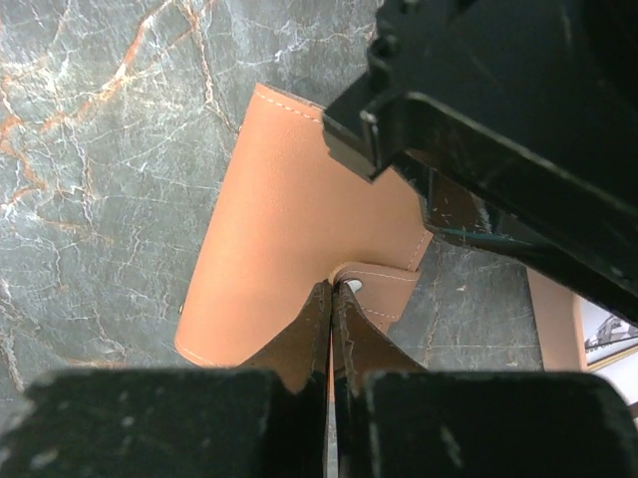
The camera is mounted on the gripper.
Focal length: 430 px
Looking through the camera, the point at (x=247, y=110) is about 13.8 cm away.
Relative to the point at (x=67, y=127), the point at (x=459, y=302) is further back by 4.4 cm.
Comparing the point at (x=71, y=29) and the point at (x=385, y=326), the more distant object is the point at (x=385, y=326).
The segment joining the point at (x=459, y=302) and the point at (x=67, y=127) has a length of 16.8 cm.
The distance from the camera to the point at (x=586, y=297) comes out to 8.9 cm.
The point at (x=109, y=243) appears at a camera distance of 16.7 cm.
